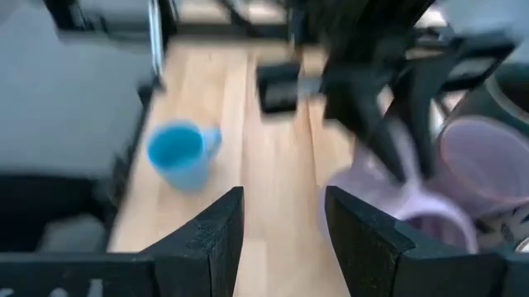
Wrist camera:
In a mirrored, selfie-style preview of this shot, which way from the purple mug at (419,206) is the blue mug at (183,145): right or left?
Right
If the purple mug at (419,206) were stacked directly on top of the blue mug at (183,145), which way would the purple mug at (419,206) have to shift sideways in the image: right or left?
Left
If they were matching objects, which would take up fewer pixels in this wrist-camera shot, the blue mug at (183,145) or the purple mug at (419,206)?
The blue mug
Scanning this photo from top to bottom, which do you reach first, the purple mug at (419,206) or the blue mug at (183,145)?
The blue mug
